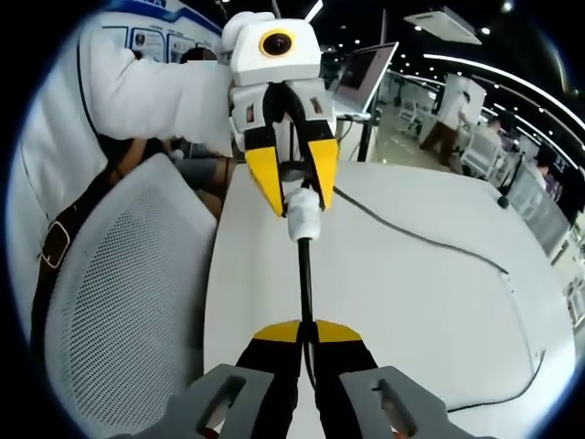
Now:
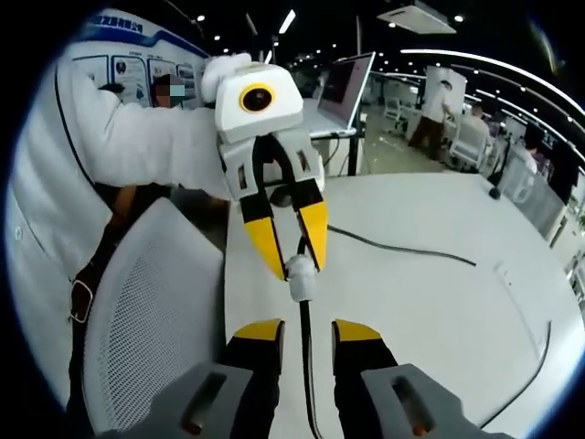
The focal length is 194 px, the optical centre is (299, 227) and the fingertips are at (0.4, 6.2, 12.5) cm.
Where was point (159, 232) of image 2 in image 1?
[152, 187]
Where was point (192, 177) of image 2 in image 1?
[196, 130]
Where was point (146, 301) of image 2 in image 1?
[125, 256]
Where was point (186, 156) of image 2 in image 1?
[193, 109]
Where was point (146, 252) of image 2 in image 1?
[134, 205]
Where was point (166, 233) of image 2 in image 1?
[159, 189]
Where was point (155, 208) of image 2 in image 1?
[152, 163]
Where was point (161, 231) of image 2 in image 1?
[154, 186]
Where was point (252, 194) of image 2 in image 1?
[258, 127]
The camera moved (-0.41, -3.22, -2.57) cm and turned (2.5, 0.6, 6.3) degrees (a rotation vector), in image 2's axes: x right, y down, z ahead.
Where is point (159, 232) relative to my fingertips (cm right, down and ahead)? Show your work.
Match in image 1: (152, 187)
Lens distortion: too large to triangulate
Depth ≈ 23.5 cm
Right of the camera ≈ -21.0 cm
Down from the camera ≈ 0.7 cm
From the fingertips = (right, down, depth) - fingertips = (-21.0, 0.7, 23.5) - (0.4, 6.2, 12.5) = (-21.4, -5.5, 11.0) cm
Between the fingers? no
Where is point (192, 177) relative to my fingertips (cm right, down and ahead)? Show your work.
Match in image 1: (196, 130)
Lens distortion: too large to triangulate
Depth ≈ 23.4 cm
Right of the camera ≈ -14.9 cm
Down from the camera ≈ -6.9 cm
From the fingertips = (right, down, depth) - fingertips = (-14.9, -6.9, 23.4) - (0.4, 6.2, 12.5) = (-15.3, -13.1, 10.9) cm
Between the fingers? no
